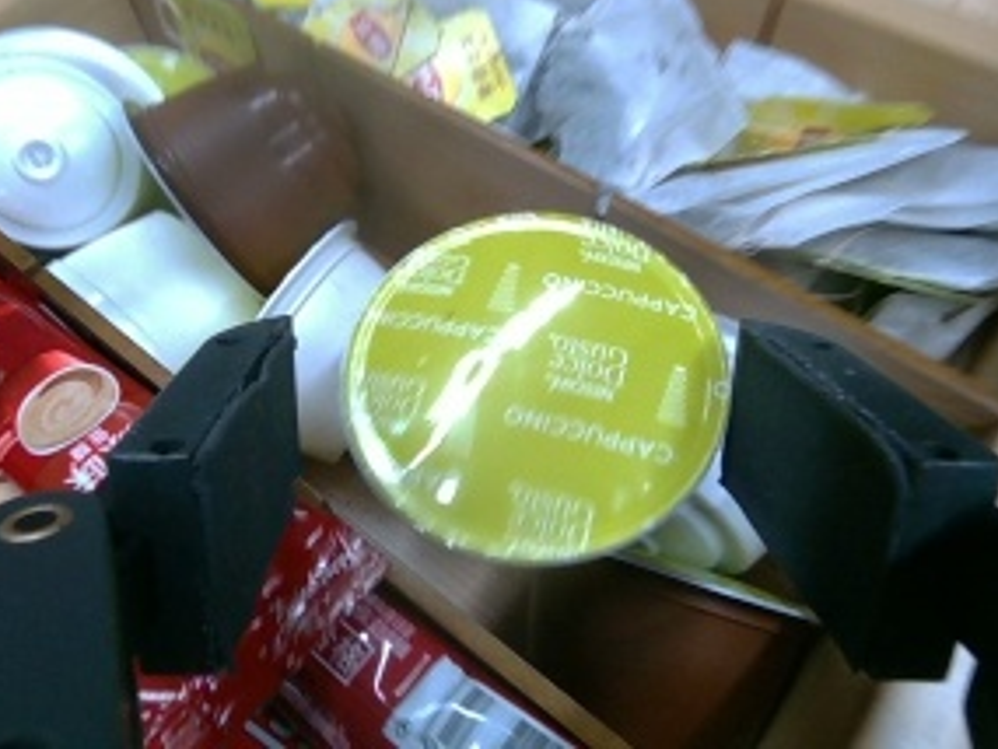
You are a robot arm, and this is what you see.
Taking the paper tea sachets as reference, does the capsule lie to the right or left of it in the picture? -> Left
Is the capsule narrow enough to go between the gripper's fingers at their full opening of 1 inch? Yes or no? -> No
is the capsule down or up from the paper tea sachets in the frame -> Down
